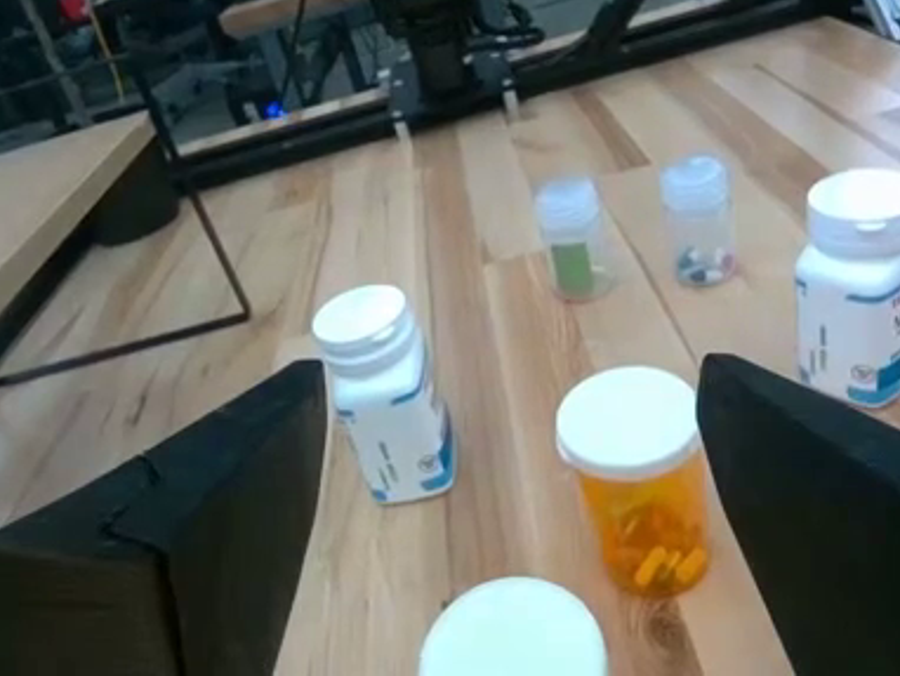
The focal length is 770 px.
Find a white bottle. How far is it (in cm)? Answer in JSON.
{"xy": [389, 406], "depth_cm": 29.5}
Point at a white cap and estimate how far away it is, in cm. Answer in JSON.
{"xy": [519, 630], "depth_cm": 18.2}
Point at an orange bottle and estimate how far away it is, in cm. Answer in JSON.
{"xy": [625, 425], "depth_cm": 23.1}
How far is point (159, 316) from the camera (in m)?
0.54
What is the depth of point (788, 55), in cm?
64.5
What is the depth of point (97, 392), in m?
0.47
